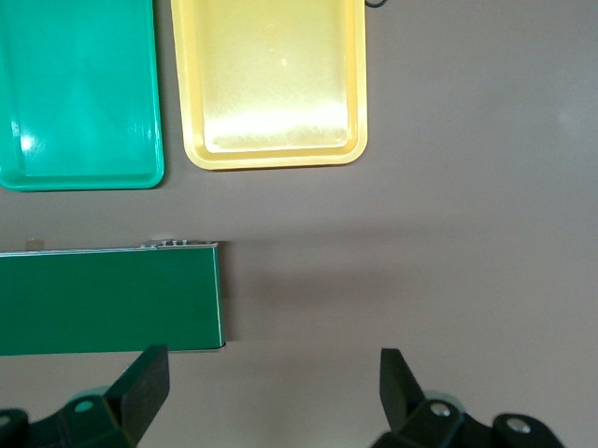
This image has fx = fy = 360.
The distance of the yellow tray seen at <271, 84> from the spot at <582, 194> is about 20.0 inches.
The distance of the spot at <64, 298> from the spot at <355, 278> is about 16.9 inches.
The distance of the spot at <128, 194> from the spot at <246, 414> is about 16.3 inches.
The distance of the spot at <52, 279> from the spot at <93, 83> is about 11.5 inches.
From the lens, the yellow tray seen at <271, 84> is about 20.9 inches away.
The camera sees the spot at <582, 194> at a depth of 22.0 inches.
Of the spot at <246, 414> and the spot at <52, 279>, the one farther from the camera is the spot at <246, 414>.
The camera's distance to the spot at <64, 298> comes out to 20.0 inches.
